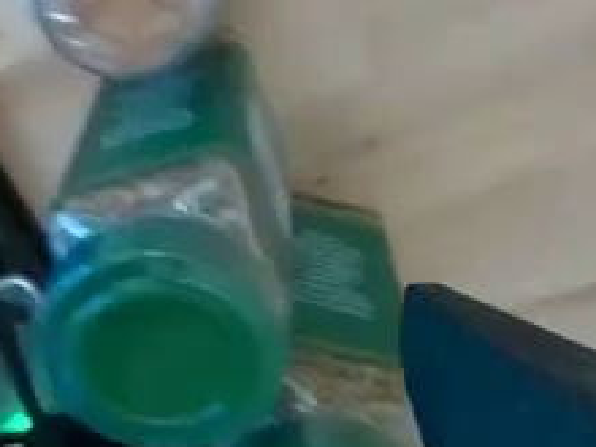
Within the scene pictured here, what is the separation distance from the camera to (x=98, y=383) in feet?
0.500

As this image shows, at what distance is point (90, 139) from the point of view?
0.191 meters

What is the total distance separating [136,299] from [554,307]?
0.172 meters

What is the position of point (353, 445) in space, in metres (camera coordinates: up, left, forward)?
(-0.042, -0.009, 0.176)

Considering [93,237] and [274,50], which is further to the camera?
[274,50]

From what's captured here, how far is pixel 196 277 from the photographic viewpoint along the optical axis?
14.7 cm

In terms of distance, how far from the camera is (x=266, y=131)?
8.57 inches

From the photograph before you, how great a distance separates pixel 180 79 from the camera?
20.2cm

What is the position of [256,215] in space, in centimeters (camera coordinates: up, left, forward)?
(0.2, 0.9, 17.1)

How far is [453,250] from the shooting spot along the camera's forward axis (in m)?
0.272

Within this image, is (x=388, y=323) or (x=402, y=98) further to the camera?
(x=402, y=98)

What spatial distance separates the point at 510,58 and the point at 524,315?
3.30 inches

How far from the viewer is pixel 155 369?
153mm

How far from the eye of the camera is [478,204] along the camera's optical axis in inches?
10.41

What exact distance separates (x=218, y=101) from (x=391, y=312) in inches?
2.66

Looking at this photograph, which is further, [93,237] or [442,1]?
[442,1]

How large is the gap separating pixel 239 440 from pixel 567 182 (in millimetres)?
131

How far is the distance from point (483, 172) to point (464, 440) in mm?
171

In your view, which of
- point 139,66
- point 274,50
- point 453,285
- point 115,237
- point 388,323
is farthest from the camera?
point 453,285

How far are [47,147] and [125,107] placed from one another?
6.2 cm

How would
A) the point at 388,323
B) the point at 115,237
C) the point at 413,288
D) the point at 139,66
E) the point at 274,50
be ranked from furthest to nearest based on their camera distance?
the point at 274,50 > the point at 388,323 > the point at 139,66 > the point at 115,237 > the point at 413,288

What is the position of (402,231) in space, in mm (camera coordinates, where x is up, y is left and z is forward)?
(-2, -29, 268)

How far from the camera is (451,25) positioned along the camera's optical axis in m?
0.236
